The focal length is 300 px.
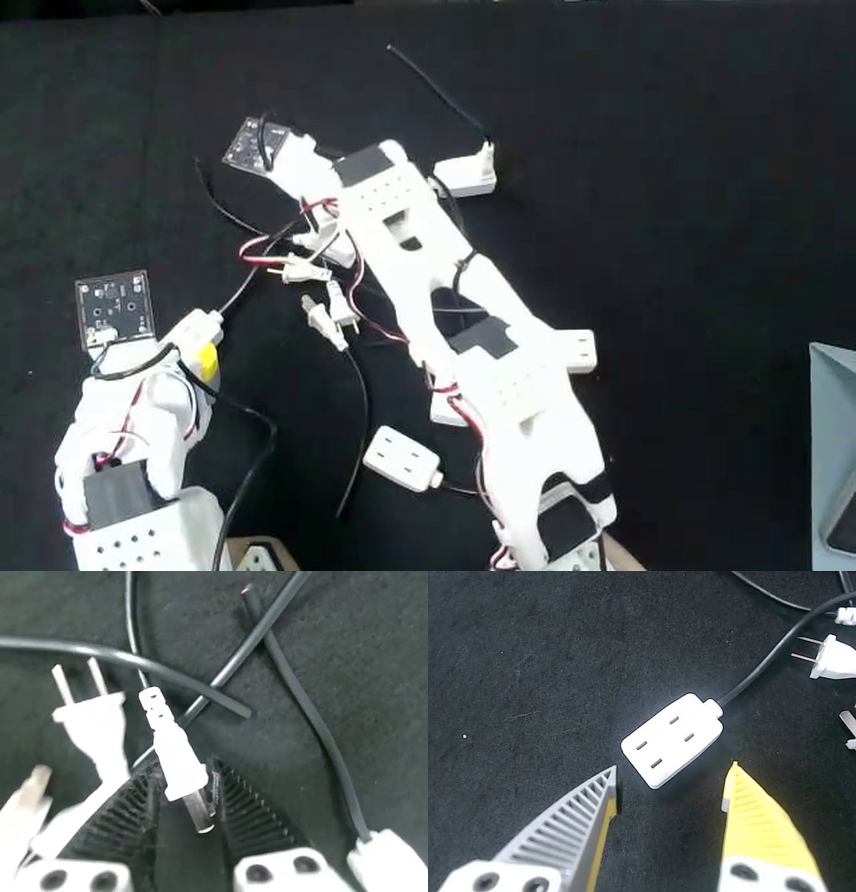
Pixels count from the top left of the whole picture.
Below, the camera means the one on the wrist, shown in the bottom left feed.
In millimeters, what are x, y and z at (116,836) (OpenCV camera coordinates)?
(-27, 31, 87)

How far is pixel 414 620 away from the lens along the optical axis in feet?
0.443

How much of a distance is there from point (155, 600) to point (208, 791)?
3.06 inches

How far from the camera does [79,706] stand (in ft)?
0.361

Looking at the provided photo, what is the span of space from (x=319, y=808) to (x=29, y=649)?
14.4 cm

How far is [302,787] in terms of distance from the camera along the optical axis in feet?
0.480

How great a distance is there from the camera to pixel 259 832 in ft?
0.292

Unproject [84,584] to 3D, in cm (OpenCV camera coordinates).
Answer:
(-4.6, -5.3, 11.3)

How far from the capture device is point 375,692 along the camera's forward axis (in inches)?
5.51

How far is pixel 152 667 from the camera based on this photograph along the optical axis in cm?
11.6

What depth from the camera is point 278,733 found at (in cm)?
13.8

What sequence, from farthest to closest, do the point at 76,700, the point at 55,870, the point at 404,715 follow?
the point at 404,715 → the point at 76,700 → the point at 55,870

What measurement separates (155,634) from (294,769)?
8.7 cm

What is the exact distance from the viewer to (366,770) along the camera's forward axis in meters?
0.149

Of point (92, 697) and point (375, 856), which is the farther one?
point (375, 856)

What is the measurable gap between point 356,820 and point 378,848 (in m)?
0.018

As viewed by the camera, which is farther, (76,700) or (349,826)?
(349,826)
